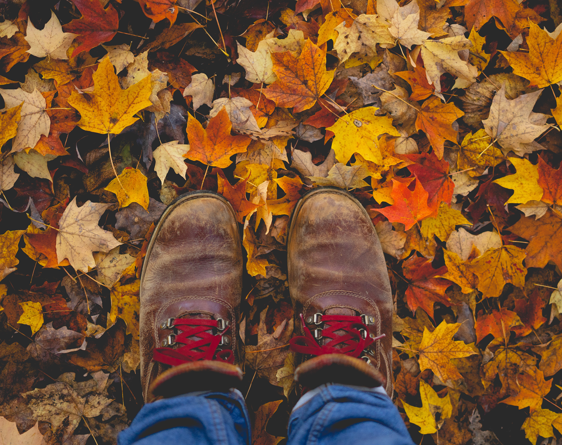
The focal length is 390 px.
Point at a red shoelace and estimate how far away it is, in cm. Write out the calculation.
Position in the image: (337, 340)
Opposite edges: (290, 341), (383, 333)
Size in the image = √((383 − 290)² + (341 − 333)²) = 93 px
Real size ≈ 10.2 cm
Depth = focal length × real size ÷ size in the image = 390 × 10.2 ÷ 93 = 42.8 cm
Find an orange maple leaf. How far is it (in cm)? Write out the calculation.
Position in the image: (299, 78)
Opposite edges: (277, 105), (322, 49)
Size in the image = √((322 − 277)² + (105 − 49)²) = 72 px
Real size ≈ 7.7 cm
Depth = focal length × real size ÷ size in the image = 390 × 7.7 ÷ 72 = 41.7 cm
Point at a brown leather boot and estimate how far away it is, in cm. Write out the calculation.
Position in the image: (191, 299)
Opposite edges: (182, 393), (201, 193)
Size in the image = √((201 − 182)² + (393 − 193)²) = 201 px
Real size ≈ 23.4 cm
Depth = focal length × real size ÷ size in the image = 390 × 23.4 ÷ 201 = 45.4 cm
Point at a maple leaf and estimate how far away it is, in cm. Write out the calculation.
Position in the image: (109, 102)
Opposite edges: (80, 113), (149, 87)
Size in the image = √((149 − 80)² + (113 − 87)²) = 74 px
Real size ≈ 7.7 cm
Depth = focal length × real size ÷ size in the image = 390 × 7.7 ÷ 74 = 40.6 cm
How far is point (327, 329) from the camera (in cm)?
43.1
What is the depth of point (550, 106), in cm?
45.8
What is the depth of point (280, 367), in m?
0.467
